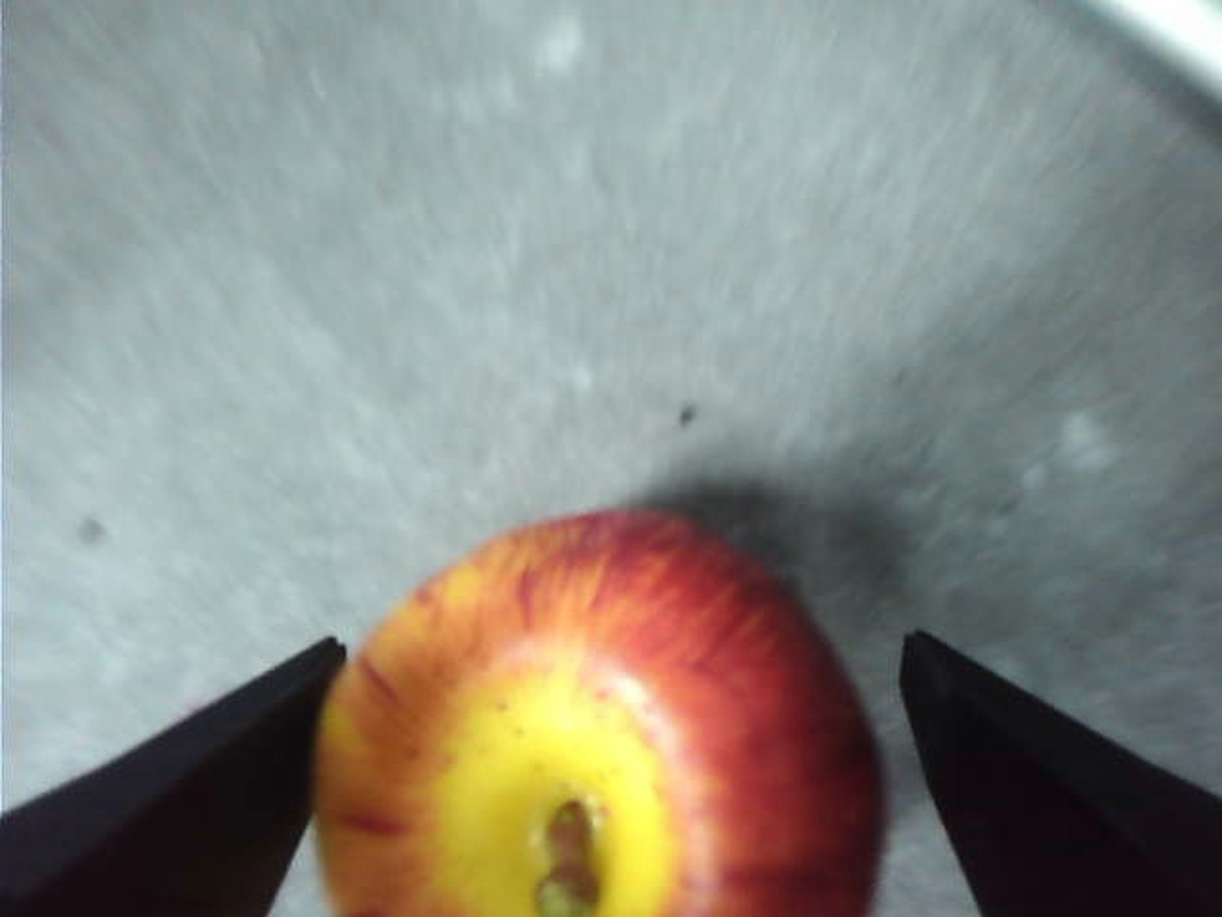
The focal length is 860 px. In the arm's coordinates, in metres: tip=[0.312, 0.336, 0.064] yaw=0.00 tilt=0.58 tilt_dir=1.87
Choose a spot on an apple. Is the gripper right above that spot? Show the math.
Apple: at (600, 725)
Going straight down, the gripper lands at: (633, 662)
Offset right in the picture: about 0.002 m
Offset up in the picture: about -0.005 m
Picture right, in the arm's axes = (cos(yaw), sin(yaw)) = (cos(0.00), sin(0.00)) = (1.000, 0.000)
Picture up, in the arm's axes = (-sin(yaw), cos(yaw)) = (0.000, 1.000)
Move = offset right * picture right + offset up * picture up = 0.002 * (1.000, 0.000) + (-0.005) * (0.000, 1.000) = (0.002, -0.005) m
Goal = tip + move = (0.312, 0.336) + (0.002, -0.005) = (0.314, 0.331) m
Length of the move = sqrt(0.002^2 + (-0.005)^2) = 0.005 m
Lined up (within 0.02 m)? 0.005 < 0.02, so yes
